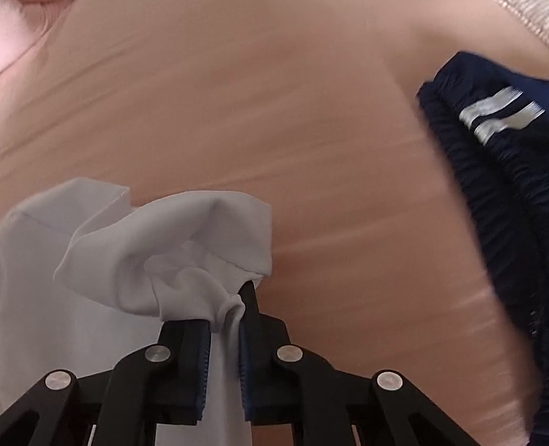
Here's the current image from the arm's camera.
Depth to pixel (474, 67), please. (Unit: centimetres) 15.2 cm
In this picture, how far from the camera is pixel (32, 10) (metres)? 0.409 m
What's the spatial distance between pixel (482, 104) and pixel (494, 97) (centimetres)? 1.1 cm
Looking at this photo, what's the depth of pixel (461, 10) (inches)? 8.2 in
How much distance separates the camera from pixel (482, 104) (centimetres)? 14.9 cm
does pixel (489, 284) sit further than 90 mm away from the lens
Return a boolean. True
